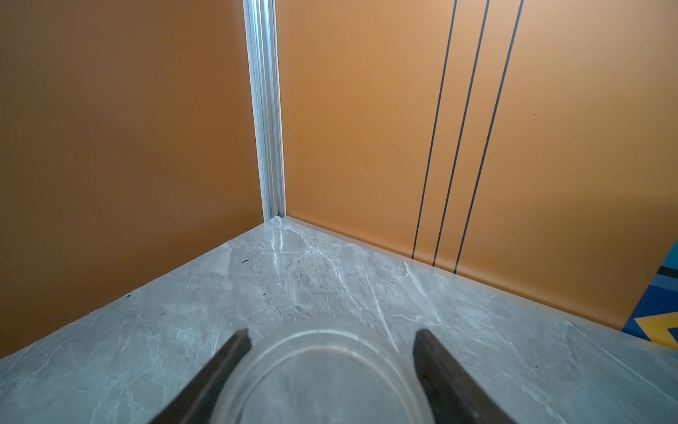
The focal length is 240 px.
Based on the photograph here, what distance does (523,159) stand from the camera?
1.051 ft

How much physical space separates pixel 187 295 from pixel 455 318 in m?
0.360

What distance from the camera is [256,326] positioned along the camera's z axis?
0.947 ft

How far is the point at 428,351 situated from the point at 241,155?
491 millimetres

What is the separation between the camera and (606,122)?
27.1 centimetres

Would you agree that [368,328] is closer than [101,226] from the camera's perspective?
Yes

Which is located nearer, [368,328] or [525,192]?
[368,328]

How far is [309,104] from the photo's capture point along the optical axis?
47.5cm

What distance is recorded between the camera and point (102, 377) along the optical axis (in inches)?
9.10

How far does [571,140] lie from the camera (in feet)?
0.954

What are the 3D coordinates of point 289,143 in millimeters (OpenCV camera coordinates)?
(-96, -132, 534)

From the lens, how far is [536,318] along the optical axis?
0.305 meters

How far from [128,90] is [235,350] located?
0.394m

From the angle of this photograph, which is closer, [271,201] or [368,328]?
[368,328]

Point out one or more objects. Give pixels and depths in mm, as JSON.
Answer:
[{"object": "tabletop", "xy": [293, 279], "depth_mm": 364}]

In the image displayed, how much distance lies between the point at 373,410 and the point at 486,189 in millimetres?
309

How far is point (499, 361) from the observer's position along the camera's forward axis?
254 millimetres

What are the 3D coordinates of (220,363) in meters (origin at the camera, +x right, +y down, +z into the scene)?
(-0.035, 0.046, 0.075)
